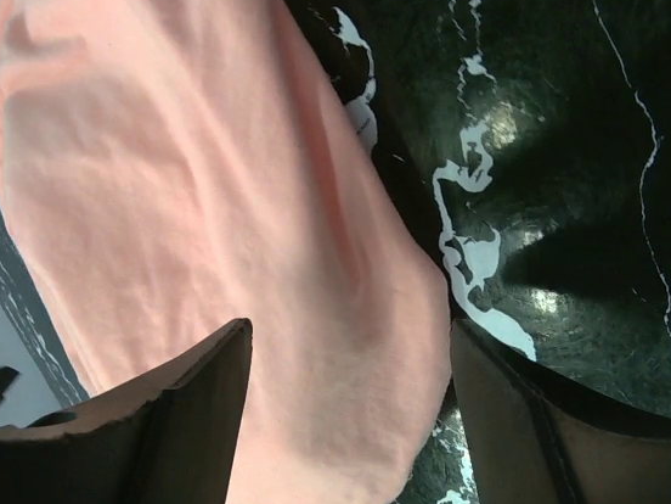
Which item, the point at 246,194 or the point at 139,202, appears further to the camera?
the point at 139,202

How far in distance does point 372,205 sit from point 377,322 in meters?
0.043

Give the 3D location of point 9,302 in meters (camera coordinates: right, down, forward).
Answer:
(-0.418, 0.065, 0.619)

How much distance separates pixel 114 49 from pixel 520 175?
0.576ft

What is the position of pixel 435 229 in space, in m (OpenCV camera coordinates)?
(0.035, -0.008, 0.165)

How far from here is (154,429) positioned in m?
0.079

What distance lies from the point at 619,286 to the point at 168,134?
17.8 cm

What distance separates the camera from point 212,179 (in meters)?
0.187

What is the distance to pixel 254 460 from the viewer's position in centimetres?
21.5

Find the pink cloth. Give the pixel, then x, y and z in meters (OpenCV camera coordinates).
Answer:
(206, 217), at (-0.053, -0.014, 0.198)

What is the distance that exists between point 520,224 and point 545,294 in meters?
0.024

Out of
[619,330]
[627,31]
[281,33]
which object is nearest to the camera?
[627,31]

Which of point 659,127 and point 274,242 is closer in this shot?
point 659,127

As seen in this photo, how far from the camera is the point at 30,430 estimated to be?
69mm

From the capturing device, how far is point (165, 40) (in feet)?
0.592

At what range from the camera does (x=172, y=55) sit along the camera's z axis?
7.13 inches

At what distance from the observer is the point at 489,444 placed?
0.350 feet

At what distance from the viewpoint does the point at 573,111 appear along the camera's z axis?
0.404ft
